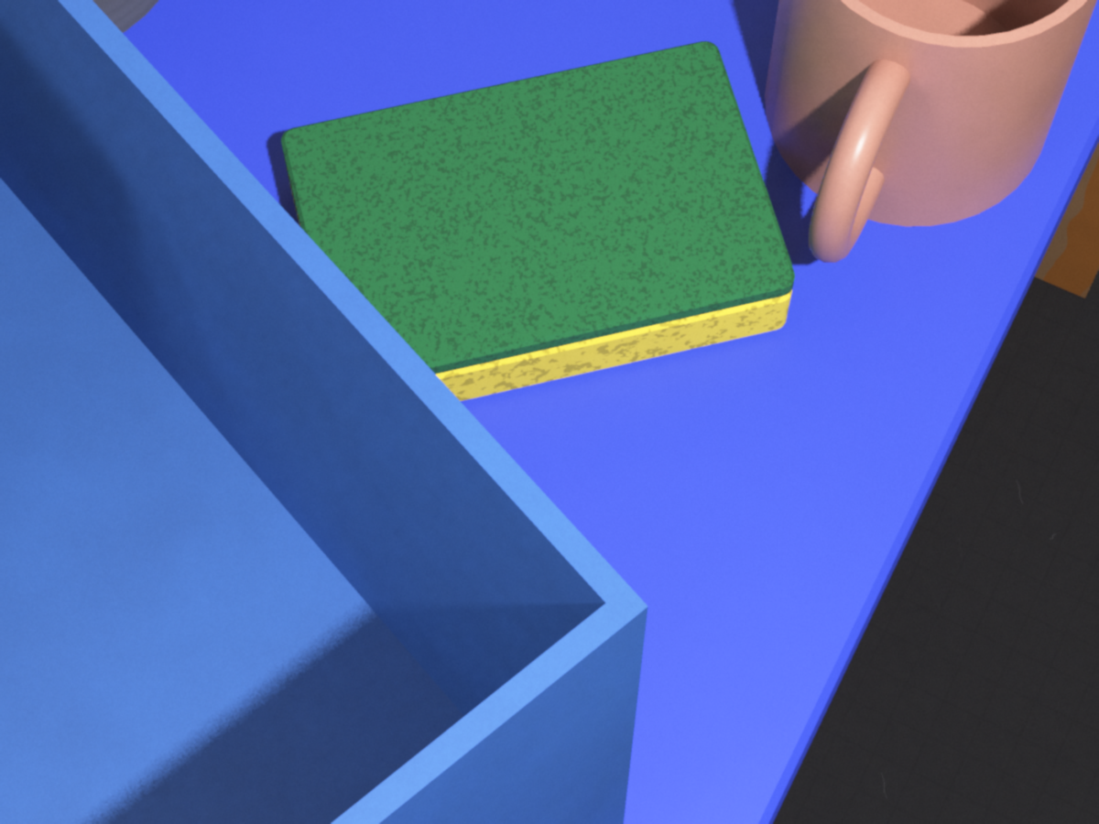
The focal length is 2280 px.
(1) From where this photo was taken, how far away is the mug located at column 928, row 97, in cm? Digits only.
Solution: 53.6
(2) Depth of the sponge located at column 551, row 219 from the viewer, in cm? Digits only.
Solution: 56.2
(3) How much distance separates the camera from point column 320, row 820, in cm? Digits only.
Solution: 52.0
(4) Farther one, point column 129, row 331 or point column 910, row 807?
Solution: point column 910, row 807
